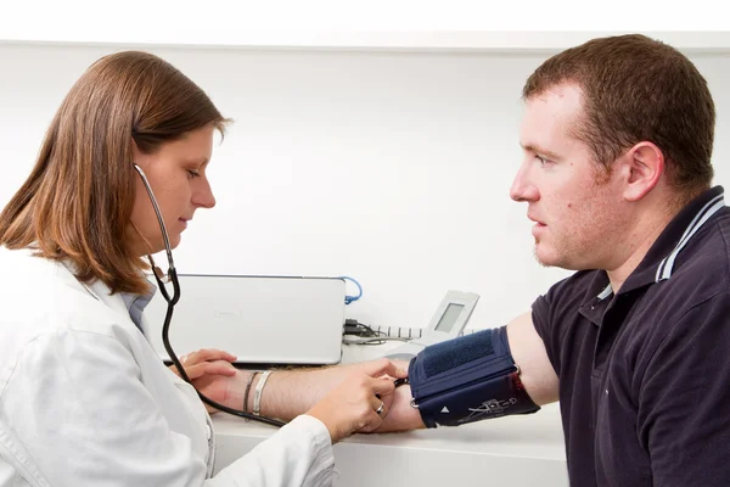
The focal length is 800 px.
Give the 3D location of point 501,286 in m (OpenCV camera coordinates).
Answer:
(0.32, 0.10, 1.85)

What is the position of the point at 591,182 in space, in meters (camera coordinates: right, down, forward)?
(0.29, -0.08, 1.04)

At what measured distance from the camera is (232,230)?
6.17 feet

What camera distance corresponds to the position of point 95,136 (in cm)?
96

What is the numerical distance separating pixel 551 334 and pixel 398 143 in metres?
0.75

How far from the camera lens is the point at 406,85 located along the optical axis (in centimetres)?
180

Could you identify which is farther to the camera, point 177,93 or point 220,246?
point 220,246

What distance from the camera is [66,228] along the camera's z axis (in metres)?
0.94

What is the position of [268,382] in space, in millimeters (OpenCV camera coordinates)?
(-156, 225, 1291)

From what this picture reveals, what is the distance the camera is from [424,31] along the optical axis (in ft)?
5.47

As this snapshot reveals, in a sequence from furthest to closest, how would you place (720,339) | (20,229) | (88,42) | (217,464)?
(88,42) > (217,464) > (20,229) > (720,339)

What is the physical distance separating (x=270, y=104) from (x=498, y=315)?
0.72 meters

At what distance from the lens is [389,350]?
1603 millimetres

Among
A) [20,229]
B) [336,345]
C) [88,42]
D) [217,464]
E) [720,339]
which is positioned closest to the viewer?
[720,339]

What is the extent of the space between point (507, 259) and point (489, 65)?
1.45 feet

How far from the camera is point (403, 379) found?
1.32 m

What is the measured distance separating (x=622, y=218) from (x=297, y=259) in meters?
0.98

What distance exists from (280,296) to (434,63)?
63 centimetres

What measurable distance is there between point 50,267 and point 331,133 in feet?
3.28

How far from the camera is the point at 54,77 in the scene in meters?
1.85

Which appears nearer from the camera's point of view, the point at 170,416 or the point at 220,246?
the point at 170,416

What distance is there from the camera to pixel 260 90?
5.99ft

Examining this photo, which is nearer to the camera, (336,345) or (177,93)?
(177,93)
